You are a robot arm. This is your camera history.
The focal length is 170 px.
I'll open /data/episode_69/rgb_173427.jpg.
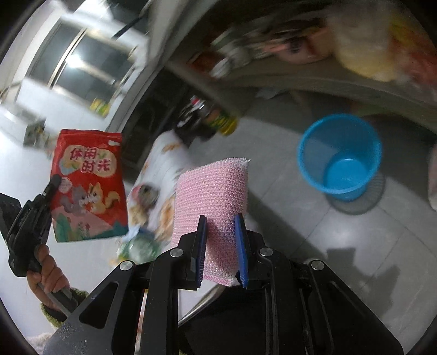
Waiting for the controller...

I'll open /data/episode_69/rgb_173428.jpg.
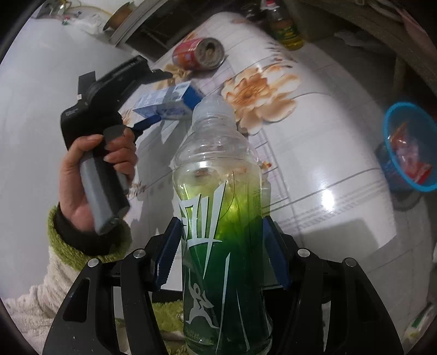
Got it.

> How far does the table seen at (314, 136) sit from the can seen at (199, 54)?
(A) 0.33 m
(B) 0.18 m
(B) 0.18 m
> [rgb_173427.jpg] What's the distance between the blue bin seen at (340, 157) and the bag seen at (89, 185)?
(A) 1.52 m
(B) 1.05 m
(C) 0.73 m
(C) 0.73 m
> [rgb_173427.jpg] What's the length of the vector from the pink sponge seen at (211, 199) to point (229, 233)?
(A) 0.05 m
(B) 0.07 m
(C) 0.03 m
(C) 0.03 m
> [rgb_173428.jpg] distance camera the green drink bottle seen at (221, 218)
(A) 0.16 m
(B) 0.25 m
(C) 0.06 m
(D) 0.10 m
(D) 0.10 m
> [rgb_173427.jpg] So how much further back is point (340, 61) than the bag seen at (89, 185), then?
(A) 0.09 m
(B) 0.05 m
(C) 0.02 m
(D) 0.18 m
(B) 0.05 m
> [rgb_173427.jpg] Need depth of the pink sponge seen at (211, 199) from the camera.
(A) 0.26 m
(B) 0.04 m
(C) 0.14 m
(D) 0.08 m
(C) 0.14 m
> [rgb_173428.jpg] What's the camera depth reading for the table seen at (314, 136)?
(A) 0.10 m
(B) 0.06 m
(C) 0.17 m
(A) 0.10 m
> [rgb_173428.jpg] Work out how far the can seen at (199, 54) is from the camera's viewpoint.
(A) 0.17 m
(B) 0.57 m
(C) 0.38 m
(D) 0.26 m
(A) 0.17 m
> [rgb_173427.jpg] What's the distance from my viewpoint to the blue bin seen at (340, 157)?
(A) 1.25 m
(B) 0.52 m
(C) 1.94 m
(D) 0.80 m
(B) 0.52 m
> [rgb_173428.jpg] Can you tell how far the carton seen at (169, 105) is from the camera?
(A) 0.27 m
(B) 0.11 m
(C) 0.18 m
(C) 0.18 m
